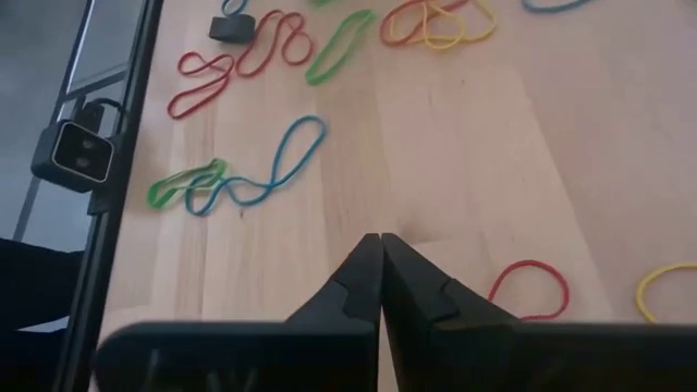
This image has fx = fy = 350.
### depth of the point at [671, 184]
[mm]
175 millimetres

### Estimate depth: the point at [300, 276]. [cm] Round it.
22 centimetres

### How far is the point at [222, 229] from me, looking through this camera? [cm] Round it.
26 centimetres

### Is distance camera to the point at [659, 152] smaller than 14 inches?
Yes

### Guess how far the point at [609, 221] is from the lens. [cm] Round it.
18 centimetres

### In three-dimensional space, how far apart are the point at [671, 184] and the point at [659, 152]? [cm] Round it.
2 centimetres

